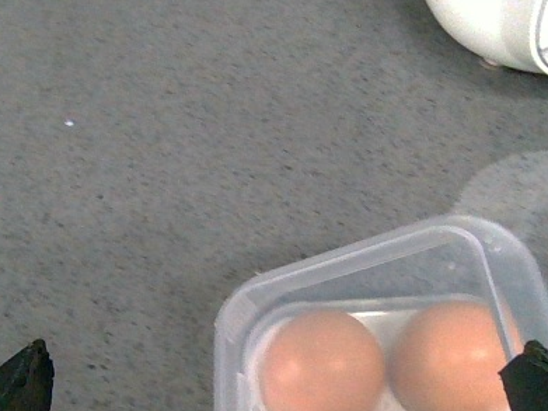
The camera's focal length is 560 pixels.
Under 7 inches from the camera, point (187,218)?
[A] No
[B] Yes
[A]
Under 29 inches from the camera, point (463,21)?
[A] No
[B] Yes
[B]
Under 2 inches from the camera, point (23,406)?
[A] No
[B] Yes
[A]
